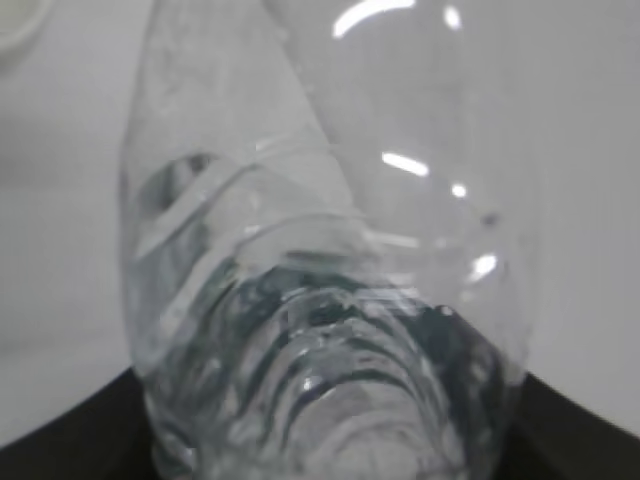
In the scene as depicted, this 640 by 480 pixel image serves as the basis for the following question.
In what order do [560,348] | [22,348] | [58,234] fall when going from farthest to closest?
[560,348] → [58,234] → [22,348]

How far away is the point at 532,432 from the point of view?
69 mm

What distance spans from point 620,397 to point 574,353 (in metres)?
0.047

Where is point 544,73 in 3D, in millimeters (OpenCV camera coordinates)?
(195, -130, 435)

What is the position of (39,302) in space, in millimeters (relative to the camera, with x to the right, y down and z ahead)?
(-132, 38, 232)

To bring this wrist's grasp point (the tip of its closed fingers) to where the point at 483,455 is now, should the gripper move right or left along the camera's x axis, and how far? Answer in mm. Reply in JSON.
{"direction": "right", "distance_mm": 28}

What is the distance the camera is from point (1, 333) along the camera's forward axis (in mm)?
213

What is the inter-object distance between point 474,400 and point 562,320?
401 millimetres

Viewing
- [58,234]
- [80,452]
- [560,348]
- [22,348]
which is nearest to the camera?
[80,452]

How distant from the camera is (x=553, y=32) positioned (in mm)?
427

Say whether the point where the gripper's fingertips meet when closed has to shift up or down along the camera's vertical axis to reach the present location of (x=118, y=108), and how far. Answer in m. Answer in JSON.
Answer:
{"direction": "up", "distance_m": 0.103}

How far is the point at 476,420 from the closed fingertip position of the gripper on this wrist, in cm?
4.6

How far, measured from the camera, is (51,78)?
0.304 meters

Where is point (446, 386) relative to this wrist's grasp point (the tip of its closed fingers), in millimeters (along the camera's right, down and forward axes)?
(27, 8, -20)

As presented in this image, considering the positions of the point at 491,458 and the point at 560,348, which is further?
the point at 560,348

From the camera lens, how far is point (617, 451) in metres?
0.063

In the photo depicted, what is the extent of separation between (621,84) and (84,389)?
0.436 meters

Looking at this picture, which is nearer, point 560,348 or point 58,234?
point 58,234

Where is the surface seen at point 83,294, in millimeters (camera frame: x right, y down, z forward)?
(-121, 37, 250)

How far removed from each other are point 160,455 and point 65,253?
0.206 meters

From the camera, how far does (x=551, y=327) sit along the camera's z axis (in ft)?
1.456

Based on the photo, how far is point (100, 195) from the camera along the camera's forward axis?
28.9 centimetres

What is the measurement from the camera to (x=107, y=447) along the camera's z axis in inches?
2.59

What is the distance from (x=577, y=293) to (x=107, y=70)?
1.367 ft

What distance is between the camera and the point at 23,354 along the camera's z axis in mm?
216

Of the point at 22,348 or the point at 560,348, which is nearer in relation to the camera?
the point at 22,348

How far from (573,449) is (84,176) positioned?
286 millimetres
